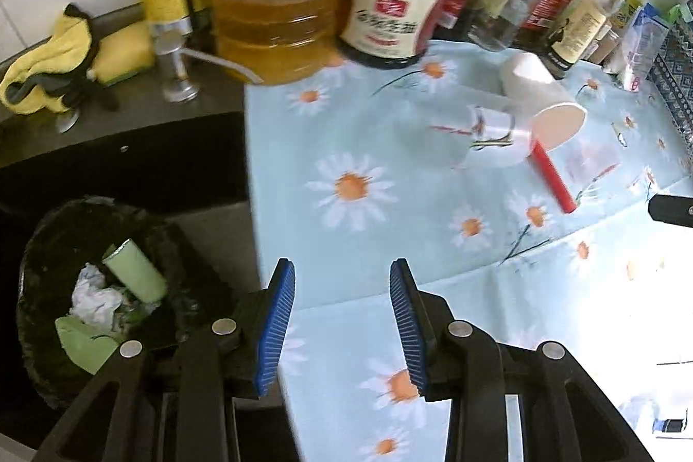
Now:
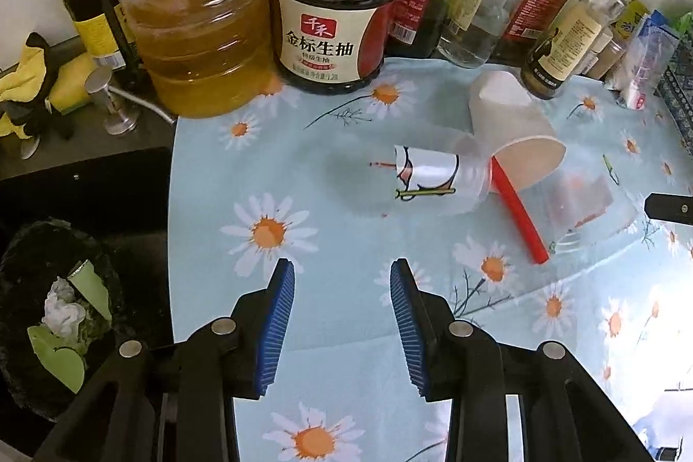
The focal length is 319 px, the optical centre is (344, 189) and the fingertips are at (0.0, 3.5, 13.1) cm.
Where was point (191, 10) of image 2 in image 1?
out of view
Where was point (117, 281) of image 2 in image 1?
[176, 254]
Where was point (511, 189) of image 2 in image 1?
[542, 150]
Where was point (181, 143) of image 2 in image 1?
[255, 107]
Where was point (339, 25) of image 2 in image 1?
[409, 6]
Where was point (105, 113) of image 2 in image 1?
[169, 79]
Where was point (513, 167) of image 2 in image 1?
[543, 131]
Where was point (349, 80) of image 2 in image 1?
[407, 56]
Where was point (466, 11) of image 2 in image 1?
[496, 3]
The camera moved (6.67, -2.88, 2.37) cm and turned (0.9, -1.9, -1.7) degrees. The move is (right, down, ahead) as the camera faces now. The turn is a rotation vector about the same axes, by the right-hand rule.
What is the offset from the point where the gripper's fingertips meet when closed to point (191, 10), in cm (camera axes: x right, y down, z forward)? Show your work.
Same point in image 1: out of view, so can't triangulate
Estimated depth ≈ 15.5 cm
Right of the camera ≈ -9.3 cm
Down from the camera ≈ -10.9 cm
Offset = (right, down, depth) - fingertips = (-9.3, -10.9, 15.5) - (0.0, 3.5, 13.1) = (-9.3, -14.4, 2.4) cm
Is that point where the fingertips would close? no
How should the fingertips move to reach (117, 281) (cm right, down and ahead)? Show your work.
Same point in image 1: (176, 254)
Lens distortion: too large to triangulate
Estimated depth ≈ 22.7 cm
Right of the camera ≈ -20.7 cm
Down from the camera ≈ 8.4 cm
Offset = (right, down, depth) - fingertips = (-20.7, 8.4, 22.7) - (0.0, 3.5, 13.1) = (-20.7, 4.9, 9.6) cm
Is that point where the fingertips would close? no
